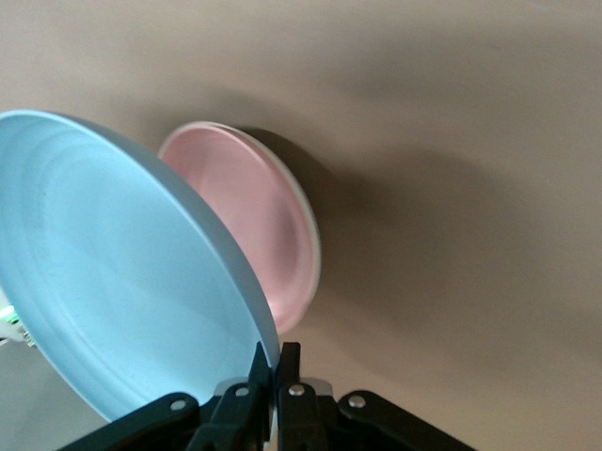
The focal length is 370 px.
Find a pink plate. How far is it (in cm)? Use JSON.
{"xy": [249, 188], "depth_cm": 30.7}
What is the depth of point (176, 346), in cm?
18.7
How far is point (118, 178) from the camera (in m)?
0.151
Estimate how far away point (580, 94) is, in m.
0.178
